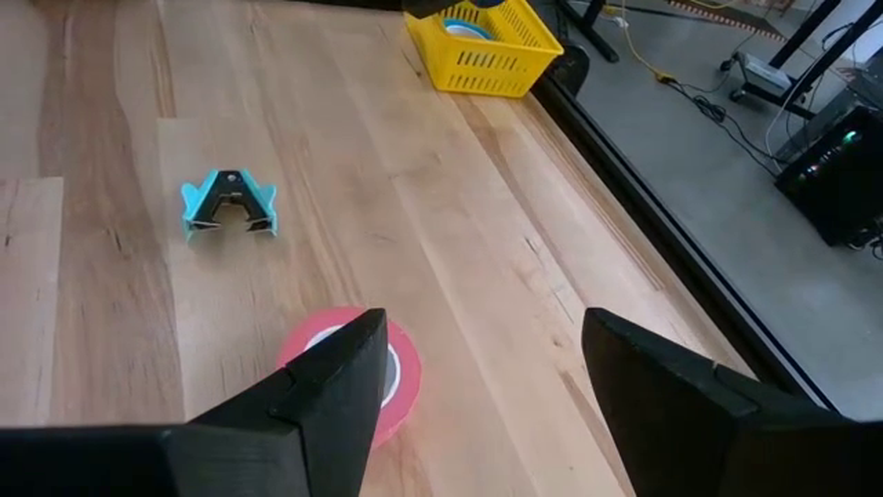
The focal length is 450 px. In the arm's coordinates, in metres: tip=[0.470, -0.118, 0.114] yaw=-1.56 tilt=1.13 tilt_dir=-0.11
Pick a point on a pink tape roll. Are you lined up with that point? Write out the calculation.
Pink tape roll: at (320, 322)
Spot straight below the gripper: (407, 473)
Offset right in the picture ≈ -0.049 m
Offset up in the picture ≈ 0.058 m
Picture right, in the arm's axes = (cos(yaw), sin(yaw)) = (cos(-1.56), sin(-1.56)) = (0.011, -1.000)
Picture up, in the arm's axes = (-sin(yaw), cos(yaw)) = (1.000, 0.011)
Move = offset right × picture right + offset up × picture up = -0.049 × (0.011, -1.000) + 0.058 × (1.000, 0.011) = (0.057, 0.050) m
New position = tip + move = (0.470, -0.118) + (0.057, 0.050) = (0.527, -0.068) m
Distance to move = √(0.057² + 0.050²) = 0.076 m
Lined up (within 0.02 m)? 0.076 ≥ 0.02, so no
